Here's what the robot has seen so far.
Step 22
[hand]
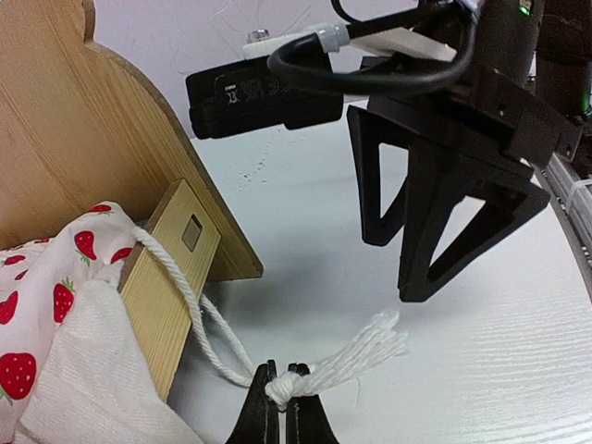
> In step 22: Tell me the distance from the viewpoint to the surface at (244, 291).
approximately 24 cm
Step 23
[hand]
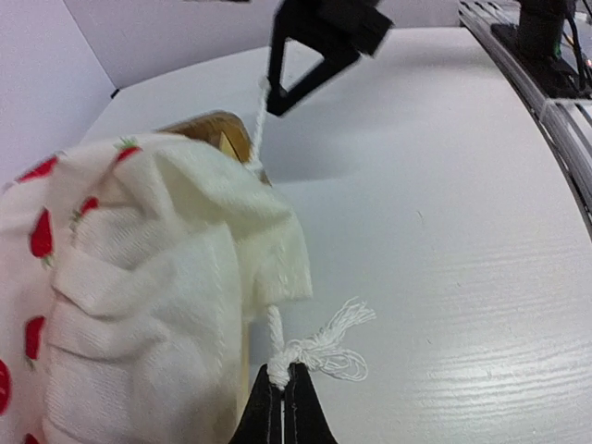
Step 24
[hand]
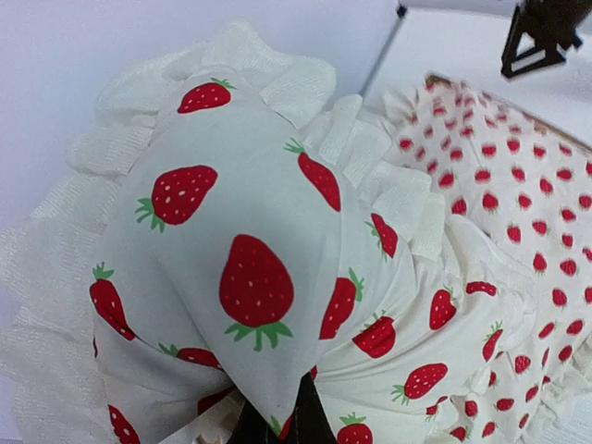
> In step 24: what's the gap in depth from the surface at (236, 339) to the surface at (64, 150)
approximately 19 cm
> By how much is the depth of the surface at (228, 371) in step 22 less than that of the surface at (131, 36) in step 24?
9 cm
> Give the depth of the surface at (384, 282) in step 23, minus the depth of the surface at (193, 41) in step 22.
-25 cm
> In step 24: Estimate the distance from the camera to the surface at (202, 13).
approximately 33 cm
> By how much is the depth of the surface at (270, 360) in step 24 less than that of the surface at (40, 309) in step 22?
2 cm
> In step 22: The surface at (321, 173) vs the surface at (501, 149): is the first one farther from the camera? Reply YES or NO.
YES
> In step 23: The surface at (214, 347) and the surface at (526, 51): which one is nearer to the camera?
the surface at (214, 347)
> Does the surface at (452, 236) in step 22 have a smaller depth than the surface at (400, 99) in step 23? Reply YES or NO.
YES
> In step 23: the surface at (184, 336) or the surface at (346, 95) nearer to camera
the surface at (184, 336)
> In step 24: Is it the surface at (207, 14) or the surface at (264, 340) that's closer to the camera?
the surface at (264, 340)
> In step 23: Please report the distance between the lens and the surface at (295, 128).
approximately 33 cm
